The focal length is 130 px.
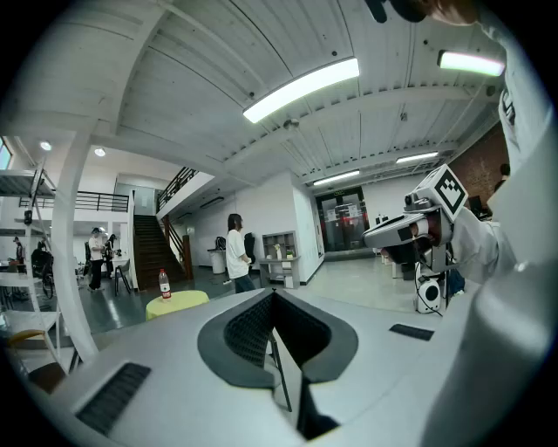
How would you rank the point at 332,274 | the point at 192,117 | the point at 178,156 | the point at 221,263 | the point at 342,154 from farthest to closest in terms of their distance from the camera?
the point at 221,263 → the point at 332,274 → the point at 342,154 → the point at 178,156 → the point at 192,117

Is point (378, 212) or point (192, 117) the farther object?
point (378, 212)

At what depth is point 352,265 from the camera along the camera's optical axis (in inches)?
143.28

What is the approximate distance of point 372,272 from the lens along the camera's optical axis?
274.4 centimetres

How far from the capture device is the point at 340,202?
4.91 m

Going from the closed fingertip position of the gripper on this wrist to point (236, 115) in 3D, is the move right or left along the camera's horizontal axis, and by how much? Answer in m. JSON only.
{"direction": "left", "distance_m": 0.562}

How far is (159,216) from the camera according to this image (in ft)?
15.60

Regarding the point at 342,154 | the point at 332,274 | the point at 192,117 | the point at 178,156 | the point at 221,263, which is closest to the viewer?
the point at 192,117

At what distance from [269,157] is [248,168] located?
606mm

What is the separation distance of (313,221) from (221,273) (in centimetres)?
334.8

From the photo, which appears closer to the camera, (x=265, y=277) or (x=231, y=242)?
(x=231, y=242)

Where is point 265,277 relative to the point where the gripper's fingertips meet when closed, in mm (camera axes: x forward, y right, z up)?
(3019, -306, -1271)

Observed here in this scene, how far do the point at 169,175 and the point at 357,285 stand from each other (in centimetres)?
932.1

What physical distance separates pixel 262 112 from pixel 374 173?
4.01m

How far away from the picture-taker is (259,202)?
11.598ft

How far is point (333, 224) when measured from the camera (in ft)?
16.53

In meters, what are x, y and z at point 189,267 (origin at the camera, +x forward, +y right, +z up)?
(3.241, -2.500, -1.241)

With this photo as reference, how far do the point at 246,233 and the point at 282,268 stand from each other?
5.252ft

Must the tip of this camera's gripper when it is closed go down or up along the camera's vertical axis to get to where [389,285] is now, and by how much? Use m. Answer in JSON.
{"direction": "down", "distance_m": 1.120}

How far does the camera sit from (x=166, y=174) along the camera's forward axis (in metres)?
5.68

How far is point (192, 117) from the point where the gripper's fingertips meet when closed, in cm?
218.9

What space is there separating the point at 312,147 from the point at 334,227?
3.50 metres

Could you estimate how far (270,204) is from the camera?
3.36 meters

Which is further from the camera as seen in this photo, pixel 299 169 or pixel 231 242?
pixel 299 169

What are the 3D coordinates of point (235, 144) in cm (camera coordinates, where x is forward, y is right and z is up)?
(203.1, -72.5, 138.9)

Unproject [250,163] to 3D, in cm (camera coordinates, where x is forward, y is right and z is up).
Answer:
(271.6, -59.1, 133.3)

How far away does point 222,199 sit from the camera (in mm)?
3615
